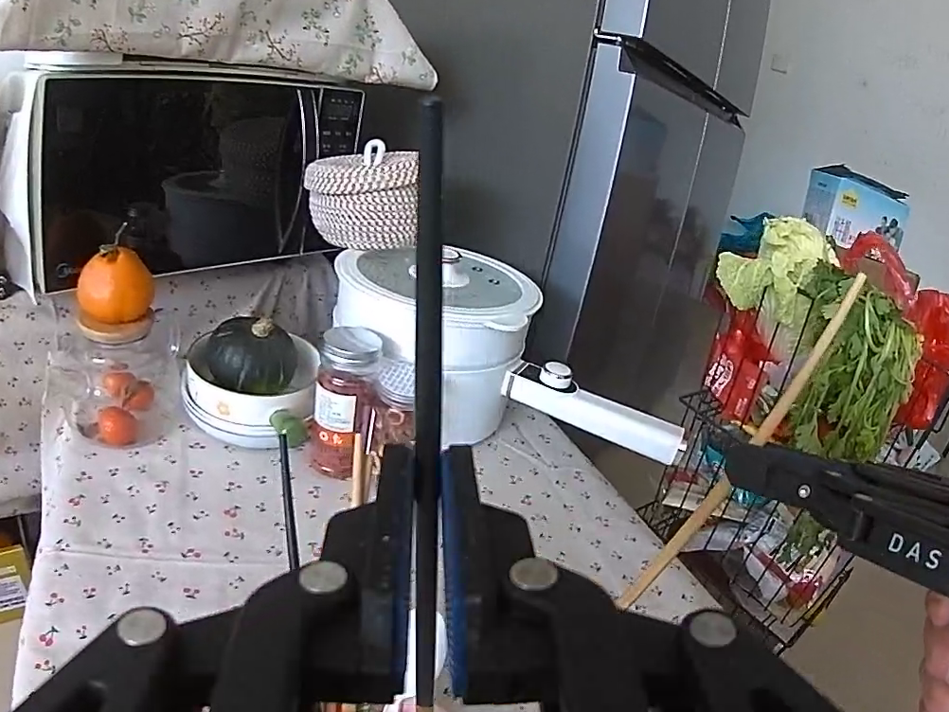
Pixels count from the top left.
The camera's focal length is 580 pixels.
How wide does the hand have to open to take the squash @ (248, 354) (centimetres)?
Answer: 10.0 centimetres.
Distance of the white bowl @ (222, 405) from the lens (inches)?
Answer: 21.7 inches.
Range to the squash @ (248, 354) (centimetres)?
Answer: 58.0 centimetres.
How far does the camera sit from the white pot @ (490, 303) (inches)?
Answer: 24.1 inches.
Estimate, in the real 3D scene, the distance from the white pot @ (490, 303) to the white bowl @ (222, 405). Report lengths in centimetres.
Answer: 29.5 centimetres.
